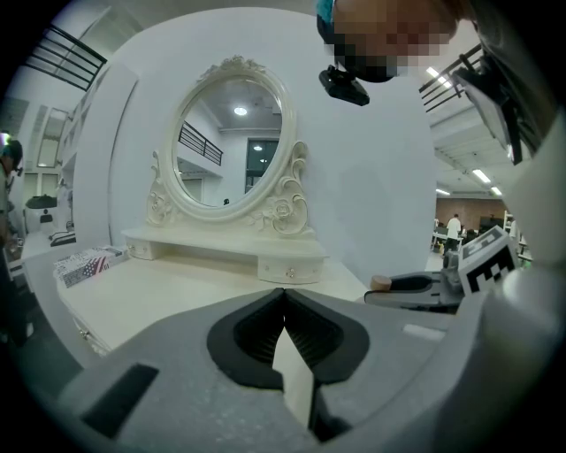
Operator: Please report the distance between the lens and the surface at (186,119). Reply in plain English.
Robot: Looking through the camera, the surface at (186,119) is about 42.6 centimetres away.
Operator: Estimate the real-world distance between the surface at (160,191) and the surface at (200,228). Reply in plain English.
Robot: The segment joining the surface at (160,191) and the surface at (200,228) has a length of 24.2 centimetres.
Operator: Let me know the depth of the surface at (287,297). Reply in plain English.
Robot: The surface at (287,297) appears at a camera distance of 9.4 centimetres.
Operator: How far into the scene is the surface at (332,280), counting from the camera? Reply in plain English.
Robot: The surface at (332,280) has a depth from the camera of 35.7 centimetres.
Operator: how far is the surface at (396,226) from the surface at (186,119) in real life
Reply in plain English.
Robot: distance from the surface at (186,119) to the surface at (396,226) is roughly 103.3 centimetres
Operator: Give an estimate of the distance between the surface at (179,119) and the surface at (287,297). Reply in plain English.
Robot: The surface at (287,297) lies at a distance from the surface at (179,119) of about 74.4 centimetres.
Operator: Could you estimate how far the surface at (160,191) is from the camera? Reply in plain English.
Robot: Measured from the camera, the surface at (160,191) is 41.4 centimetres away.
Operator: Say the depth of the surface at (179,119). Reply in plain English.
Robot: Along the camera's viewing axis, the surface at (179,119) is 39.9 centimetres out.
